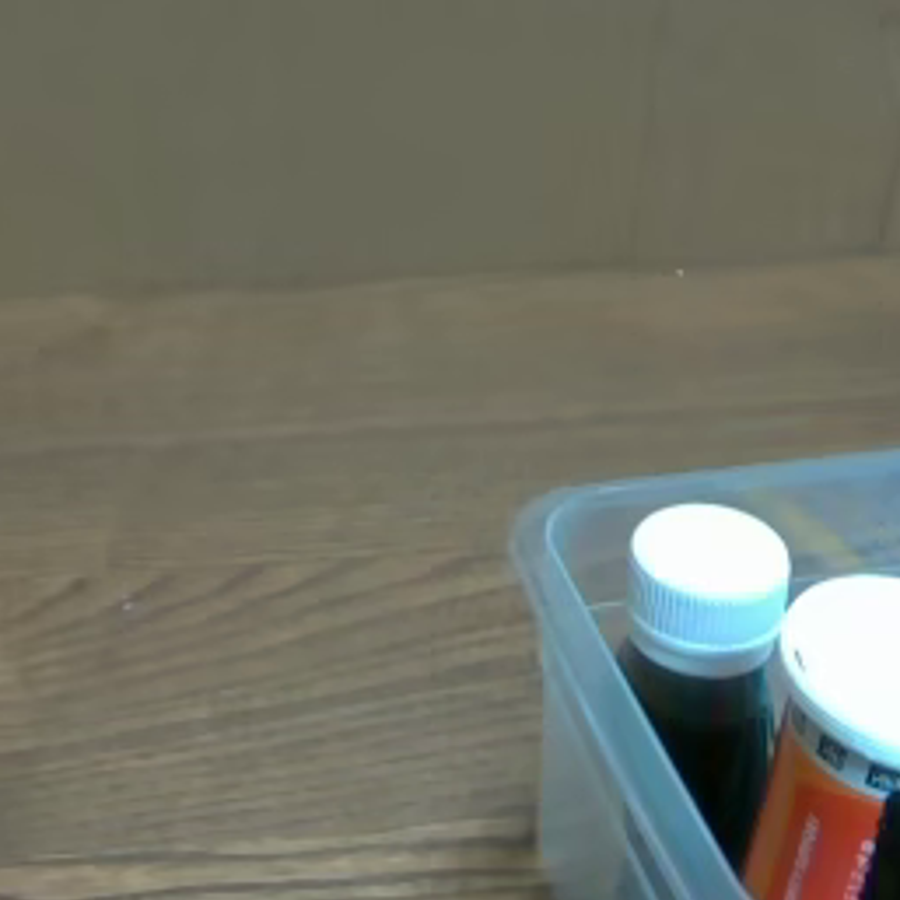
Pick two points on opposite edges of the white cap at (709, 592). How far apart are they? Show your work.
Real size ≈ 3.4 cm
Opposite edges: (709, 506), (709, 677)
Apparent size = 677 − 506 = 171 px
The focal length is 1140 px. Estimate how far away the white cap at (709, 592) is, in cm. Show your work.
Distance = focal length × real size / apparent size = 1140 × 3.4 / 171 = 22.7 cm
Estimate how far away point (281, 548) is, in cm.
41.3
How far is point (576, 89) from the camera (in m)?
0.581
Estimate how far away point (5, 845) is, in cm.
29.9
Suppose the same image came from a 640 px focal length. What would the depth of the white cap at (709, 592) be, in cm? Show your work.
Distance = focal length × real size / apparent size = 640 × 3.4 / 171 = 12.7 cm
